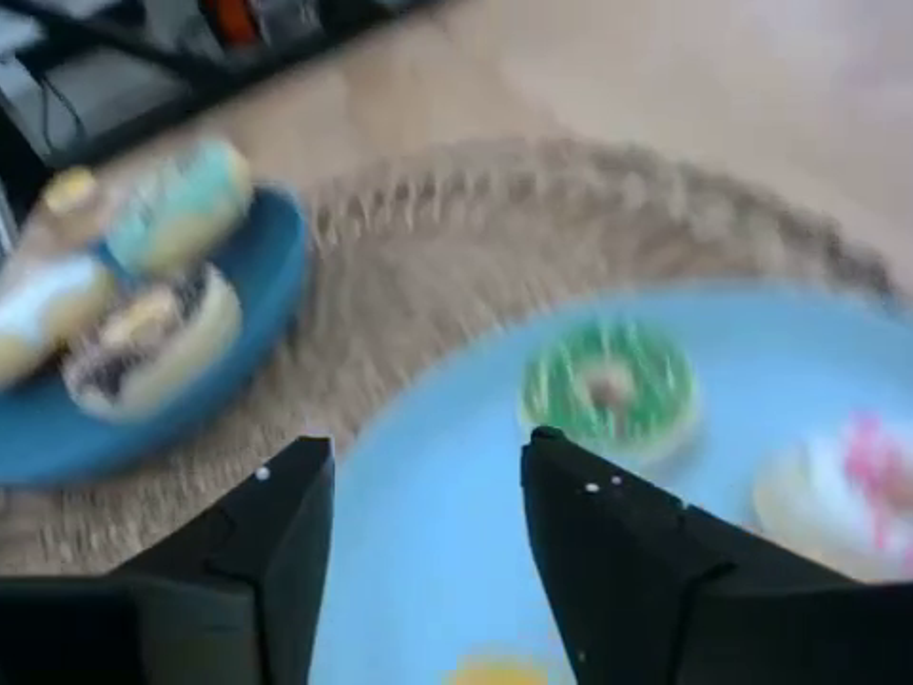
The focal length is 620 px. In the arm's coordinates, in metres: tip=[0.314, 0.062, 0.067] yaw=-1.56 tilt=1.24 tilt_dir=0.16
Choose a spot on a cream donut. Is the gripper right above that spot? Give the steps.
Cream donut: pixel (866, 495)
Going straight down, the gripper lands at: (524, 613)
Error right in the picture ≈ 0.075 m
Error up in the picture ≈ 0.002 m
Picture right, in the arm's axes = (cos(yaw), sin(yaw)) = (cos(-1.56), sin(-1.56)) = (0.011, -1.000)
Picture up, in the arm's axes = (-sin(yaw), cos(yaw)) = (1.000, 0.011)
Move = error right * picture right + error up * picture up = 0.075 * (0.011, -1.000) + 0.002 * (1.000, 0.011) = (0.003, -0.075) m
New position = tip + move = (0.314, 0.062) + (0.003, -0.075) = (0.317, -0.013) m
Distance to move = sqrt(0.003^2 + (-0.075)^2) = 0.075 m
Lined up (within 0.02 m)? 0.075 >= 0.02, so no
